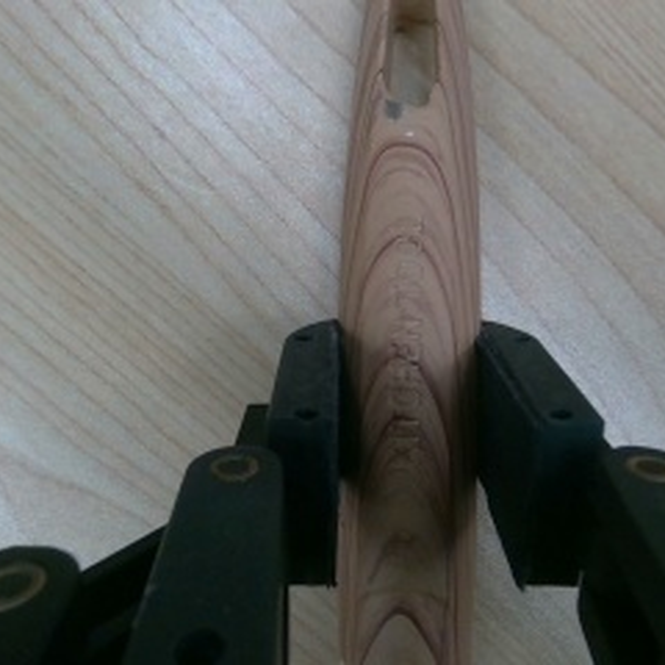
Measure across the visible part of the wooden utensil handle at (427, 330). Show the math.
Physical size ~ 2.0 cm
Edge pixels: (344, 330), (474, 331)
Size in the image = sqrt((474 - 344)**2 + (331 - 330)**2) = 130 px
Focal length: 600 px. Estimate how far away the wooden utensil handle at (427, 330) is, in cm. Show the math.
Distance from the camera = focal length * physical size / size in the image = 600 * 2.0 / 130 = 9.2 cm
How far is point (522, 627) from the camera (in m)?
0.11
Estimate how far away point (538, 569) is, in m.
0.08
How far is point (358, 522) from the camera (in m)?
0.09
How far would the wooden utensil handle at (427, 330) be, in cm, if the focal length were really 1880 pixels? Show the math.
Distance from the camera = focal length * physical size / size in the image = 1880 * 2.0 / 130 = 28.9 cm
